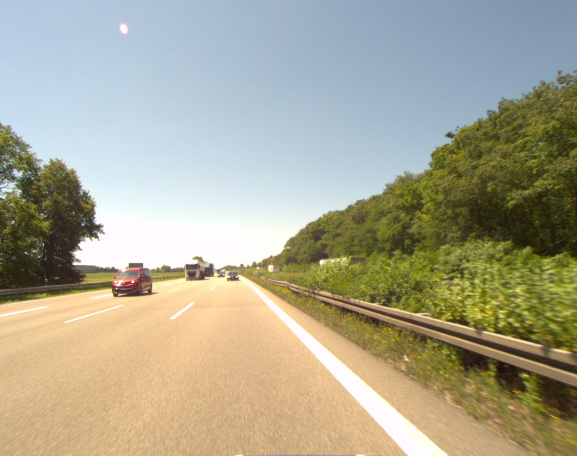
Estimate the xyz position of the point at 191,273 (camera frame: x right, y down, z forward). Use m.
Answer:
(-18.16, 8.53, 64.34)

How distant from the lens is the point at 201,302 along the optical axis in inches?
708

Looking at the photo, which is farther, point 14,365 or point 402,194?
point 402,194

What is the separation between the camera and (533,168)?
140 ft

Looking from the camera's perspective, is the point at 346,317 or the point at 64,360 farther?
the point at 346,317

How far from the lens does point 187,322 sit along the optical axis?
1096cm

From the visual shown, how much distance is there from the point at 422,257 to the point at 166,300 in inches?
1741

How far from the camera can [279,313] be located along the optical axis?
1304 cm

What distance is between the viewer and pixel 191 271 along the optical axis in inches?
2530

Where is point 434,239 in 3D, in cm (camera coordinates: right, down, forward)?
(2327, 229, 6324)

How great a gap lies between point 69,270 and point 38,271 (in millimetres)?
3809

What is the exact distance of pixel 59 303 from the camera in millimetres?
19281

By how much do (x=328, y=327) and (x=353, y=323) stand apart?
143cm

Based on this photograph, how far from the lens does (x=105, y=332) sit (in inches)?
366

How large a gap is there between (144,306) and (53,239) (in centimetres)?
3063

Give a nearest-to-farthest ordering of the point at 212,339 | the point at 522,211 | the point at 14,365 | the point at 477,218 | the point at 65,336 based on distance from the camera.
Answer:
the point at 14,365 → the point at 212,339 → the point at 65,336 → the point at 522,211 → the point at 477,218

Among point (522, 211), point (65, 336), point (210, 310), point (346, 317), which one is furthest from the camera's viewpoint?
point (522, 211)

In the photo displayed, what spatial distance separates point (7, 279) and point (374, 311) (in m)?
43.3

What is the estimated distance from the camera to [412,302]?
8.40m

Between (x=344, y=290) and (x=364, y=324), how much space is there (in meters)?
1.11

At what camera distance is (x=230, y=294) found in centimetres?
2333

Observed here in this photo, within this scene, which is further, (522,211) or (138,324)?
(522,211)

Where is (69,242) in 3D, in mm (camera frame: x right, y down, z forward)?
(-25382, 1599, 38626)
